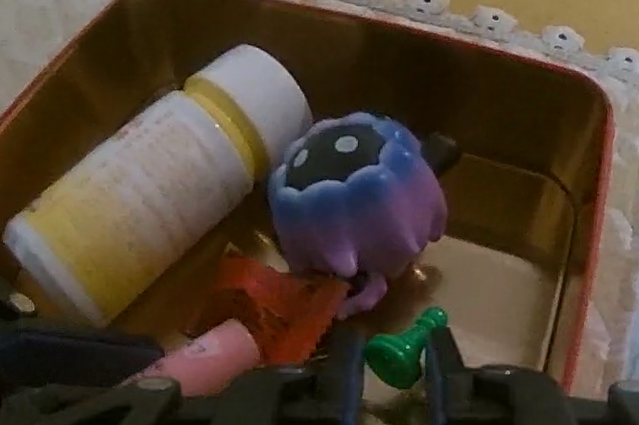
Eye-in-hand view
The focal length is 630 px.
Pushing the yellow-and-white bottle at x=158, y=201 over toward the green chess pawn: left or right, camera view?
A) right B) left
A) right
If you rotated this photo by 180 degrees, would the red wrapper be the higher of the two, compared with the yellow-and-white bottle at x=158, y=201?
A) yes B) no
A) yes
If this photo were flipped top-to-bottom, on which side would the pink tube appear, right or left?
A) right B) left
B) left
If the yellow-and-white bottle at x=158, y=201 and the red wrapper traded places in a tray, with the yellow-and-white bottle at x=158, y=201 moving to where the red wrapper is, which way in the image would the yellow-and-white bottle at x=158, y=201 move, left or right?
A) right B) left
A) right
